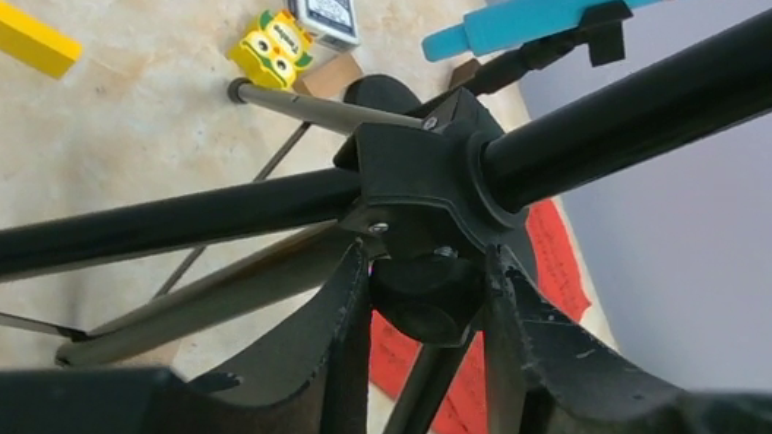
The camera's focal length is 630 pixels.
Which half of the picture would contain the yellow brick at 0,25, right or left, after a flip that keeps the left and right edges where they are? left
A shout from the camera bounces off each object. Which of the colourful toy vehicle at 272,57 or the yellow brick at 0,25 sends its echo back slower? the colourful toy vehicle
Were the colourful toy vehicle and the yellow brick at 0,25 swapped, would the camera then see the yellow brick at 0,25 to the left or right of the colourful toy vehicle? right
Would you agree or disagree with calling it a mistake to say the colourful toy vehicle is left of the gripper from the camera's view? disagree
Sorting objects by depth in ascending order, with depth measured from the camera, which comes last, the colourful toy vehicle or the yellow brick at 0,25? the colourful toy vehicle
